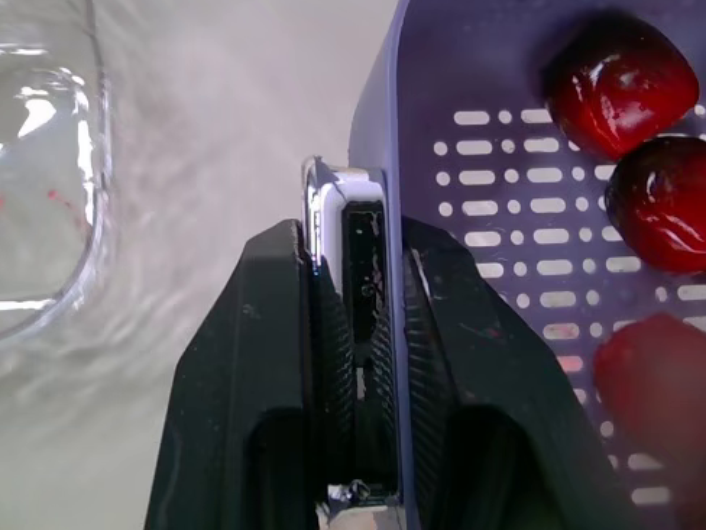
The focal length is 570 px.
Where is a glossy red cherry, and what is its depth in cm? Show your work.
Pixel: (618, 87)
Endpoints: (575, 40), (659, 132)
Apparent span = √((659 - 575)² + (132 - 40)²) = 125 px
Physical span ≈ 2.7 cm
Distance = focal length · physical span / apparent span = 570 · 2.7 / 125 = 12.3 cm
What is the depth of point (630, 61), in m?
0.12
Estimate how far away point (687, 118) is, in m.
0.14
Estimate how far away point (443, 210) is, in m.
0.13
